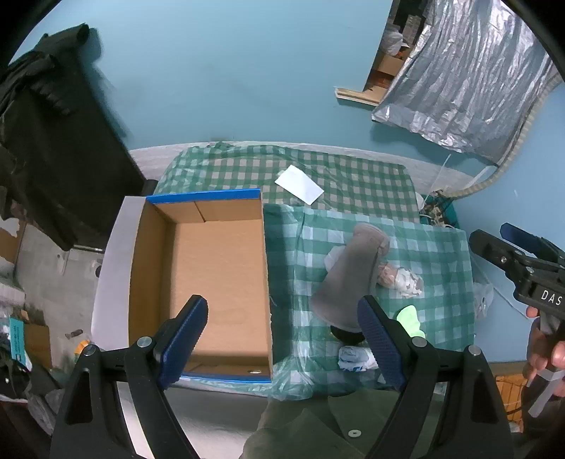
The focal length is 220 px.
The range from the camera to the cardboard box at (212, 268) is 42 centimeters.
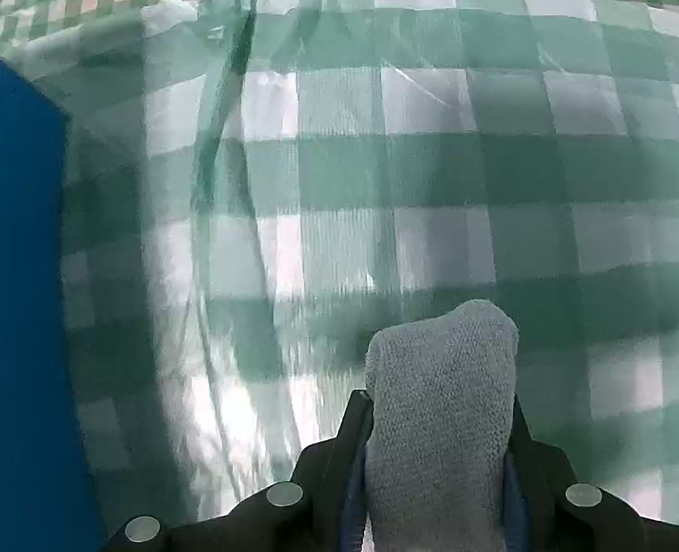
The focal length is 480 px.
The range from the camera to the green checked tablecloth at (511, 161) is 17 centimeters.
